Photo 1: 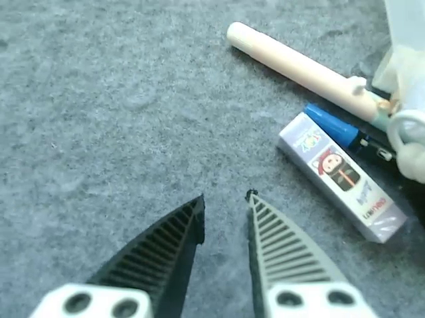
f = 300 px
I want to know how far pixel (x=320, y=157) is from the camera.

128mm.

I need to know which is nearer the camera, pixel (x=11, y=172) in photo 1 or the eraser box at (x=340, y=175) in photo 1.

The eraser box at (x=340, y=175) in photo 1.

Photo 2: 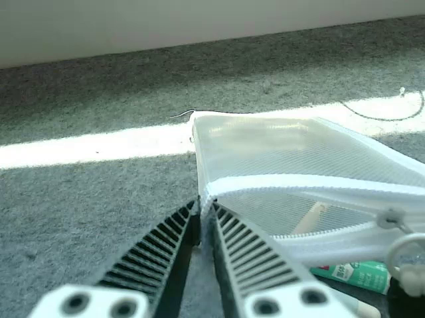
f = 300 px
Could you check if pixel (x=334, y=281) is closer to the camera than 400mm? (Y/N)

Y.

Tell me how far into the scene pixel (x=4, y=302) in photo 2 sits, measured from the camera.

223mm.

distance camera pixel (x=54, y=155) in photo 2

323mm.

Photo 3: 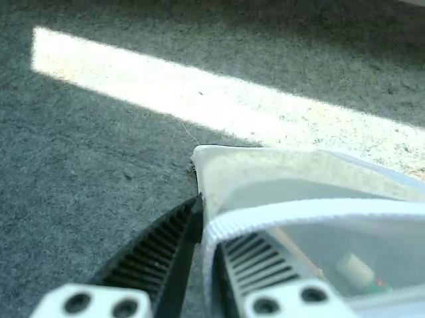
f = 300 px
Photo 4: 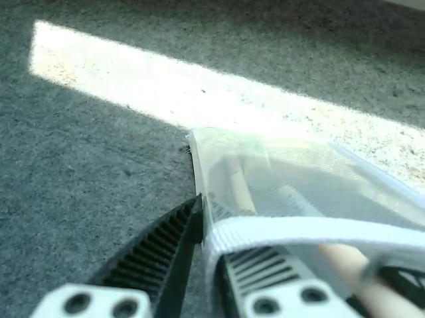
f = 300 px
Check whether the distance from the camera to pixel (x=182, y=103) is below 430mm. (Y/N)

Y.

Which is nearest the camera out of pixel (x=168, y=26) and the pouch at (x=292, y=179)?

The pouch at (x=292, y=179).

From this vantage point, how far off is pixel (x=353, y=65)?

337mm.

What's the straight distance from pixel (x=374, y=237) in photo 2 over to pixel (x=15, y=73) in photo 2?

503mm.

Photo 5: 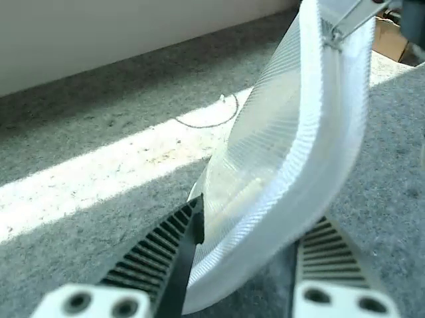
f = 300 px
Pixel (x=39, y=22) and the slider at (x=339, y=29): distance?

412mm.

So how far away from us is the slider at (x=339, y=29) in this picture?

115mm.

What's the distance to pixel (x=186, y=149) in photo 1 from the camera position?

149mm.

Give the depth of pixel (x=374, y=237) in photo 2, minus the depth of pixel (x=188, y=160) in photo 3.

-174mm.

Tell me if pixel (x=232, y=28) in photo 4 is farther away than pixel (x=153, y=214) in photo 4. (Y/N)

Y.

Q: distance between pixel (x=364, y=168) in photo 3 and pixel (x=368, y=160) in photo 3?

11mm.

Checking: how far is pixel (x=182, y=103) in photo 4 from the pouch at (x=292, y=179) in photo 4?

134mm.

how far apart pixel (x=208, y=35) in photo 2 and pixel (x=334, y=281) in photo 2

375mm.

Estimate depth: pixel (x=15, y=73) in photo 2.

442mm.

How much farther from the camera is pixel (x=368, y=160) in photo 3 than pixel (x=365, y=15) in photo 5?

189mm.

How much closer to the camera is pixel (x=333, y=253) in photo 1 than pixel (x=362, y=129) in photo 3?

176mm.

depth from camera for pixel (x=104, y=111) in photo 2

365mm.

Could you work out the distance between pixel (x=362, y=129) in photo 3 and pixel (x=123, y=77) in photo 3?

259mm.

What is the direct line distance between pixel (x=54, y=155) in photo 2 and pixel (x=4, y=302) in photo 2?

150mm.

